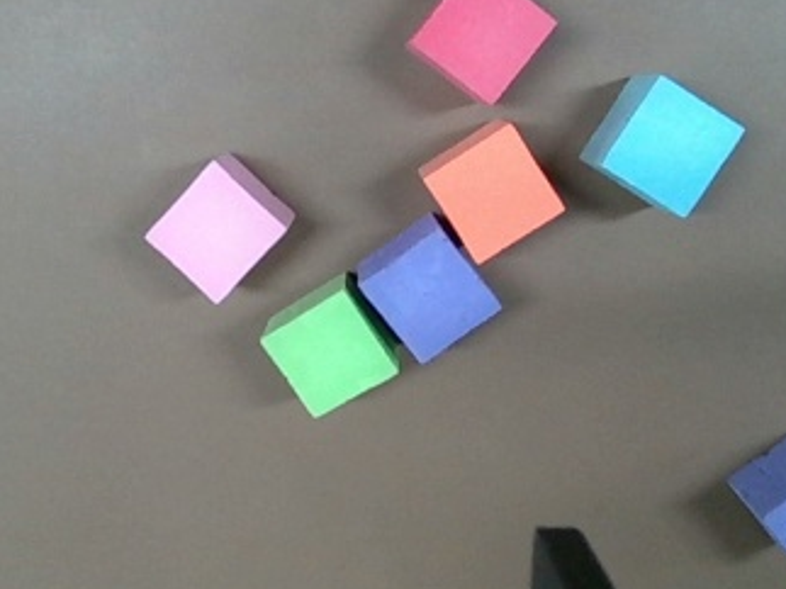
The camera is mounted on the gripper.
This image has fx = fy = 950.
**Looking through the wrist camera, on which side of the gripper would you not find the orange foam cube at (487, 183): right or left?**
left

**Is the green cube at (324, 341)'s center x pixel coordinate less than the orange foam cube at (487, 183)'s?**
yes

